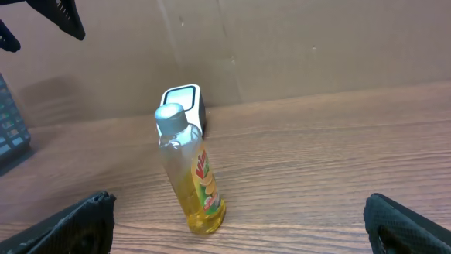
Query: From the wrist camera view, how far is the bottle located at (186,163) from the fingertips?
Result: 18.4 centimetres.
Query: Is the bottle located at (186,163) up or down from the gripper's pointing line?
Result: Down.
